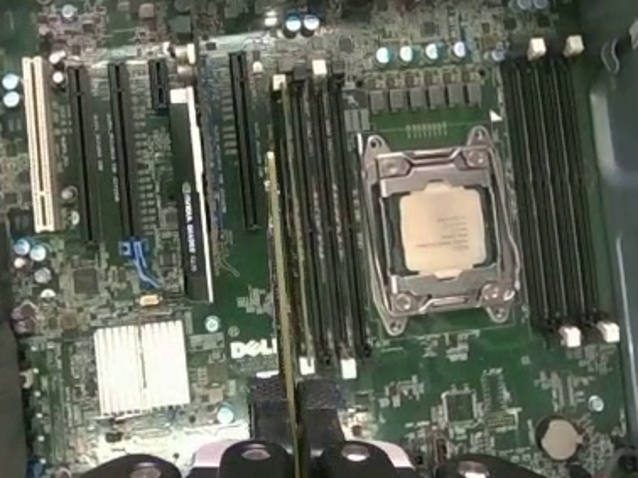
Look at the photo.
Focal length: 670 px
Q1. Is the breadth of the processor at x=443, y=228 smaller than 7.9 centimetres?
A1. yes

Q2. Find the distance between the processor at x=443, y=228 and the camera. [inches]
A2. roughly 13.5 inches

